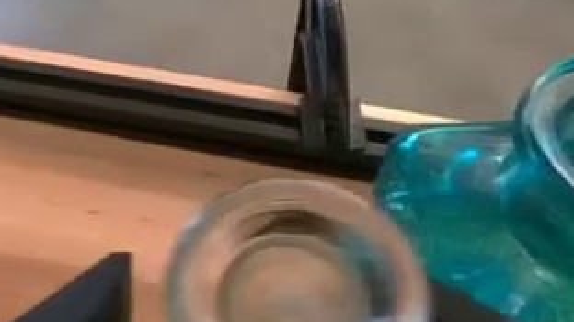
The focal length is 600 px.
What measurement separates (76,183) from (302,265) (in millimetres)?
195

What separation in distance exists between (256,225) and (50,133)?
0.701ft

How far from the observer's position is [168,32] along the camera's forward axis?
4.987 feet

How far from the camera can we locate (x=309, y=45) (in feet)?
0.879

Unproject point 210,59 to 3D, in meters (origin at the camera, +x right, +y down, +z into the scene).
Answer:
(-0.193, -0.251, 1.476)

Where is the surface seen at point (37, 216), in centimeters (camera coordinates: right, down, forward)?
(-10.5, 2.3, 23.9)

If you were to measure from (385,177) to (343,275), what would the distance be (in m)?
0.096

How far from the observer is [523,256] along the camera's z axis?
12.9cm

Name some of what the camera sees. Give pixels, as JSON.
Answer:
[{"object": "clear vase", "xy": [297, 293]}]

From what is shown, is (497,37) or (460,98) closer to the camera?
(460,98)

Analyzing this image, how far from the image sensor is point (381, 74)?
149.6 centimetres

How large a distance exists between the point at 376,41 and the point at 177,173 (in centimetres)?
136.3

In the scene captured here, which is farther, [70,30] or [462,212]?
[70,30]

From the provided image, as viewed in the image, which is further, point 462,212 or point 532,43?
point 532,43

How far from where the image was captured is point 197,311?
7.2 cm

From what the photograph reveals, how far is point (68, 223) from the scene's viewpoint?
238 mm

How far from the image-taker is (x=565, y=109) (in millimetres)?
130

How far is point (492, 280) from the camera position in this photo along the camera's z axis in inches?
5.30
